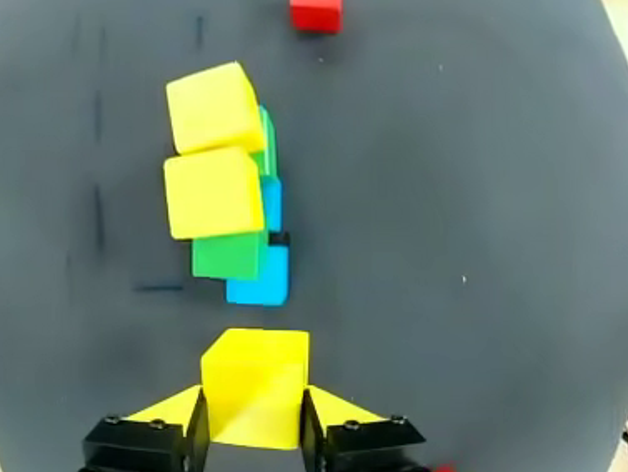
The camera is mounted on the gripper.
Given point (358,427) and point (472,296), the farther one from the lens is point (472,296).
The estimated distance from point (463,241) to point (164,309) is 8 in.
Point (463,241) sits 8 in from the camera.
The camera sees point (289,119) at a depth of 8 in.
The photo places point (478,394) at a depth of 8 in.
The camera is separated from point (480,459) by 8 in.
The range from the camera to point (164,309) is 8 in.
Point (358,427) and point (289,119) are 7 in apart.
